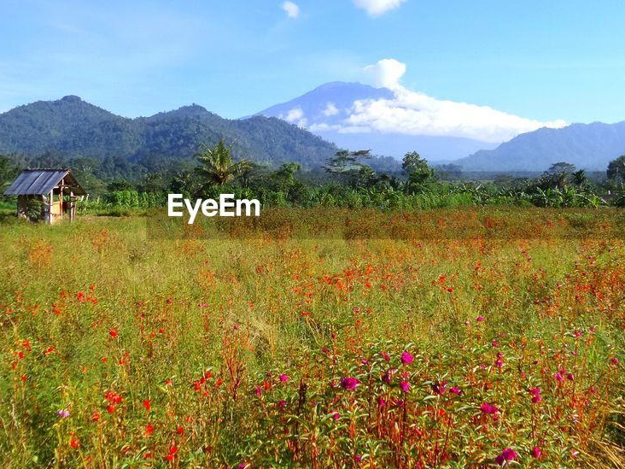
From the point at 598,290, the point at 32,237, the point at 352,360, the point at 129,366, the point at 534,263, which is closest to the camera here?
the point at 352,360

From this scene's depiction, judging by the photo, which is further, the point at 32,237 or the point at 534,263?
the point at 32,237

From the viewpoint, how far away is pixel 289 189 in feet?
83.6

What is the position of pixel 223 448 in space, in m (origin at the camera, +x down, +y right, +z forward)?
(1.04, -0.43, 2.30)

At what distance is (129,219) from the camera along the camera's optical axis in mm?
17630

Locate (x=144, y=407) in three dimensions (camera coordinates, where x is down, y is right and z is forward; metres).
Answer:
(1.02, -1.00, 2.80)

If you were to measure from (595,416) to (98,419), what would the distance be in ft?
8.53

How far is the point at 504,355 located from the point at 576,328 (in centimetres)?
176

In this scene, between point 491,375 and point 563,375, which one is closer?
point 491,375

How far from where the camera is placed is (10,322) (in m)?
4.39

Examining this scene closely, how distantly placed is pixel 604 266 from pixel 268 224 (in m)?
8.74

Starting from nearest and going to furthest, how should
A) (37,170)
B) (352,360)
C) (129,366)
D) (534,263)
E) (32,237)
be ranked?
(352,360), (129,366), (534,263), (32,237), (37,170)

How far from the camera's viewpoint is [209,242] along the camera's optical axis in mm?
10403

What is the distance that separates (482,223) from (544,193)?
1338cm

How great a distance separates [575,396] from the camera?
2.57 metres

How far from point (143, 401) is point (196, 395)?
43cm

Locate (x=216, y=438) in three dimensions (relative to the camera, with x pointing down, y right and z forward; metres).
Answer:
(1.01, -0.48, 2.36)

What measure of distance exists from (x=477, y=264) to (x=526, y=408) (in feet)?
15.2

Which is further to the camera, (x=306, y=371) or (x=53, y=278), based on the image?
(x=53, y=278)

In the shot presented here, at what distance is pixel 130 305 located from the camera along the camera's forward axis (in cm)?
474

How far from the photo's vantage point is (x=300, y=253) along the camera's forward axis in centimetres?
815

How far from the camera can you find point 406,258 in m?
7.84

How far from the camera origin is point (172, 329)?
13.6ft
